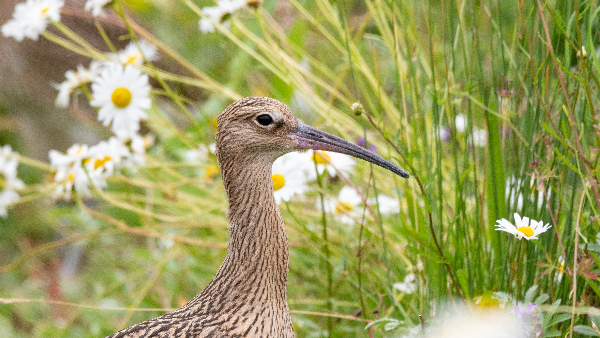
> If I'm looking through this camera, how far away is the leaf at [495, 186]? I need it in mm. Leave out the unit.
759
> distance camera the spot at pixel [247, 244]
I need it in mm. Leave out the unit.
718
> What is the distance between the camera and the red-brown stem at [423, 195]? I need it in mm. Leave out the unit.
662
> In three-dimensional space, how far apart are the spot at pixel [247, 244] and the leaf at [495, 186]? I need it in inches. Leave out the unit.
9.3
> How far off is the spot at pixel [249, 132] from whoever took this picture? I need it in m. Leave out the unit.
0.701
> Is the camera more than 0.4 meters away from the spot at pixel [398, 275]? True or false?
True
